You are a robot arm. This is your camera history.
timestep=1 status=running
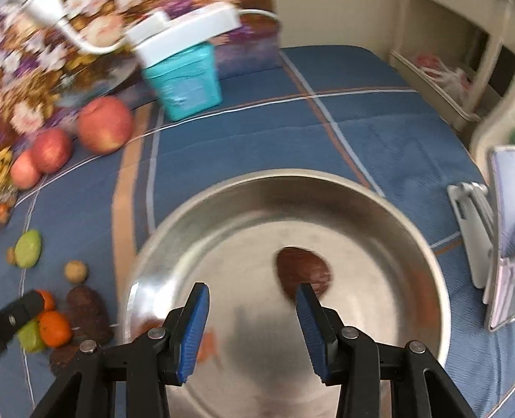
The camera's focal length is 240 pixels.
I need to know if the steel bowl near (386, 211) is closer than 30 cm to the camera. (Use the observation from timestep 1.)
Yep.
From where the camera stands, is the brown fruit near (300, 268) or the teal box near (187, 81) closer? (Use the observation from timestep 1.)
The brown fruit.
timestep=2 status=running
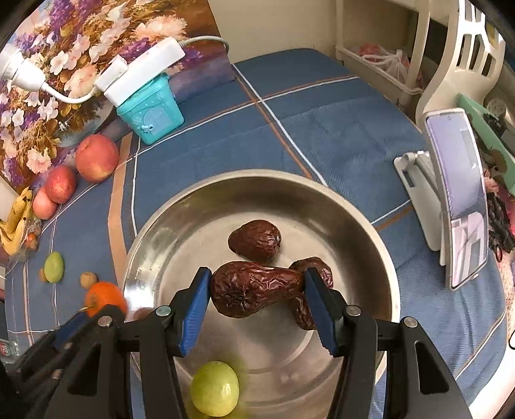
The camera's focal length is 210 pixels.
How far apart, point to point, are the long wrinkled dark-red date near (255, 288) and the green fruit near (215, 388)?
9.1 cm.
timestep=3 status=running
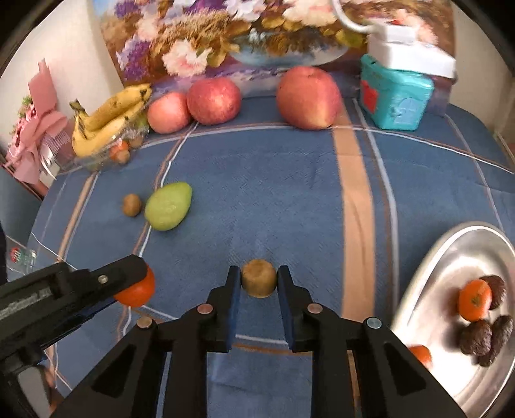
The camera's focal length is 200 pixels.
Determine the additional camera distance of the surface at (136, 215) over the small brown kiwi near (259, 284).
9.4 cm.
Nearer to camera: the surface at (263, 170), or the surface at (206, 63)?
The surface at (263, 170).
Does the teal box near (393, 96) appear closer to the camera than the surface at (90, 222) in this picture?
Yep.
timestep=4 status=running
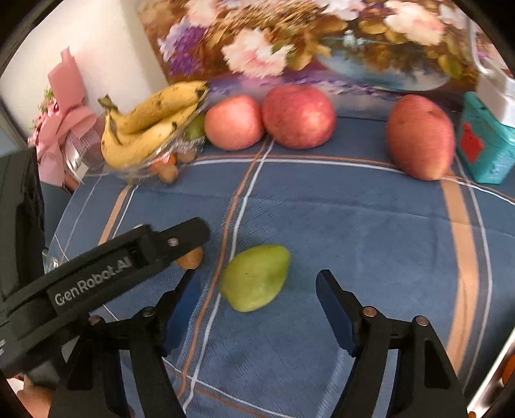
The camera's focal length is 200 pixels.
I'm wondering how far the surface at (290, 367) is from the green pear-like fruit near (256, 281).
6.9 cm.
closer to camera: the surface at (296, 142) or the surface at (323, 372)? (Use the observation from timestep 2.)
The surface at (323, 372).
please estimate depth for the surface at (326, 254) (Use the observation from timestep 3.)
14.2 cm.
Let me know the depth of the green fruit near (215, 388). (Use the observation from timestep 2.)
10.4 cm.
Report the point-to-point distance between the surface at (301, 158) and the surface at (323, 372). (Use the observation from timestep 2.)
20.7 cm.
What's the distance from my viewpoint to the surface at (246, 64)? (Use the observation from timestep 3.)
22.3 cm.
